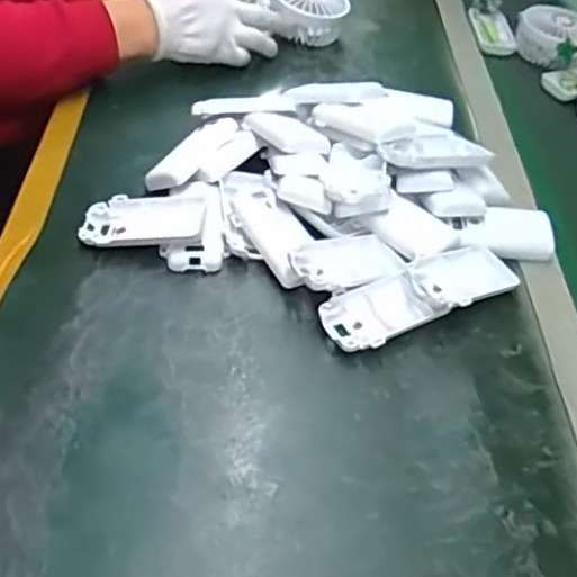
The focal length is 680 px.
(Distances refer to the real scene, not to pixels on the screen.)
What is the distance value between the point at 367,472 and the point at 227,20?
46.5cm

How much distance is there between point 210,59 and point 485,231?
0.33 metres

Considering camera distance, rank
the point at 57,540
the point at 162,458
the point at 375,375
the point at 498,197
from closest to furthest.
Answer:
the point at 57,540
the point at 162,458
the point at 375,375
the point at 498,197

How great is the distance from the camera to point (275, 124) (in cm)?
58.7

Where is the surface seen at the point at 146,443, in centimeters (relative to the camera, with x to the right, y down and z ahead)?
(-8.6, 9.4, 40.7)

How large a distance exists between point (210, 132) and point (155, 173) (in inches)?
2.55

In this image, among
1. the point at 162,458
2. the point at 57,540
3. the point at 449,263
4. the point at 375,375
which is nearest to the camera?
the point at 57,540

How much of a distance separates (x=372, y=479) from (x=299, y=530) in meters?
0.06

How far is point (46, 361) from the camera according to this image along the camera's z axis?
0.44 metres

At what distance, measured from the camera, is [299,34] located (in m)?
0.74

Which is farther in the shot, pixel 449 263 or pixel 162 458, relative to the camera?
pixel 449 263

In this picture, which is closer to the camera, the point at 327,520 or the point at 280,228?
the point at 327,520

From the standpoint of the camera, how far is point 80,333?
45.6 cm

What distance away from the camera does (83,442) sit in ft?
1.32

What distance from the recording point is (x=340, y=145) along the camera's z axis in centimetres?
56.8

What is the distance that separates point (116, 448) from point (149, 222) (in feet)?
0.62

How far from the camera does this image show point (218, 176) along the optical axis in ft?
1.85

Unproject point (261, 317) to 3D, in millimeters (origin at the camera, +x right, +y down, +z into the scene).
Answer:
(-19, 21, 486)

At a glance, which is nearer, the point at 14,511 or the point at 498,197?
the point at 14,511

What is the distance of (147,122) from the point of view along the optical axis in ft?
2.10

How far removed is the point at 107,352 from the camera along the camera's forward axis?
1.469 feet

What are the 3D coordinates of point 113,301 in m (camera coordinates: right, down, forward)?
(-0.125, 0.010, 0.479)

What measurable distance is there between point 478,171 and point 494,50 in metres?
0.31
